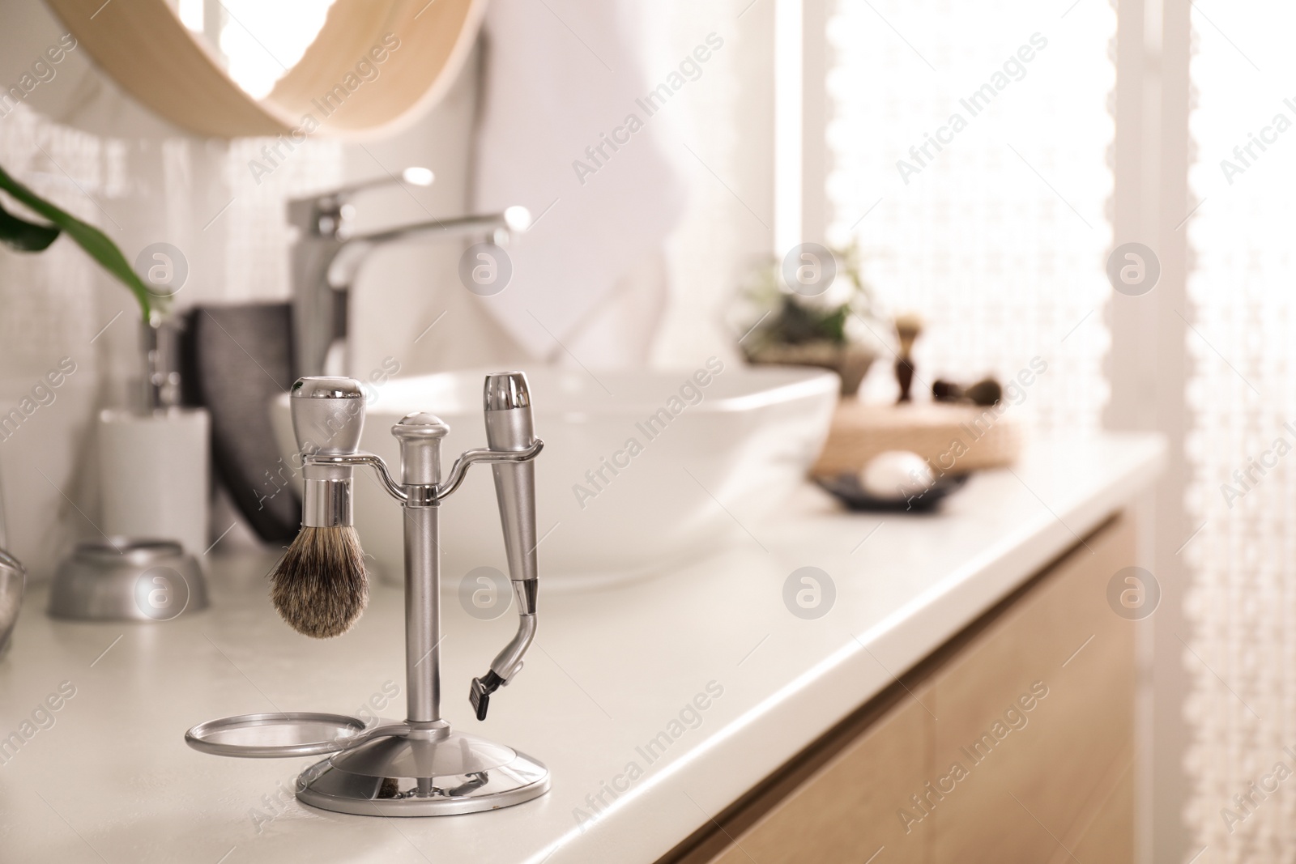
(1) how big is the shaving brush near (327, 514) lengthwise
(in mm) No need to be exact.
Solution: Around 103 millimetres
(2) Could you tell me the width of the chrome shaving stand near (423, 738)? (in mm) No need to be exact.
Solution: Around 141 millimetres
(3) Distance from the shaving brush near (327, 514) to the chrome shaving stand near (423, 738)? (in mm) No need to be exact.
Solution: Around 106 millimetres
